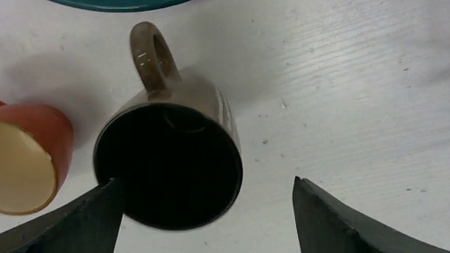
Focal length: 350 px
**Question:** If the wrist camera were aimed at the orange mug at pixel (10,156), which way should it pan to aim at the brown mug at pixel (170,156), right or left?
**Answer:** right

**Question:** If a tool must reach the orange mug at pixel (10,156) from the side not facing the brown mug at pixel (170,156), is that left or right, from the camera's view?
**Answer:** left

